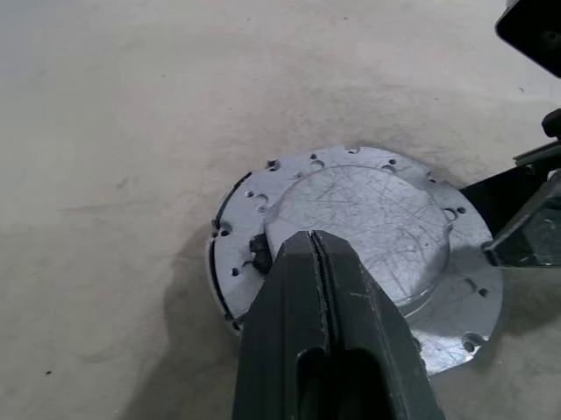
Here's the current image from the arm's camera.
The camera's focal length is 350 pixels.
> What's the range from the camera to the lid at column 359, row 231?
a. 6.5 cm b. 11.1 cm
b
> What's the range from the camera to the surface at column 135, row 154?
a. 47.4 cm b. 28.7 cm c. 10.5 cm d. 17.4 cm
d
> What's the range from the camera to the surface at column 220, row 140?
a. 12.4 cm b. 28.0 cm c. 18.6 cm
c
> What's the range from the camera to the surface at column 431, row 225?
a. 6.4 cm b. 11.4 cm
b
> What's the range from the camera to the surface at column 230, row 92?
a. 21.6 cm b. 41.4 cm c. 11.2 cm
a
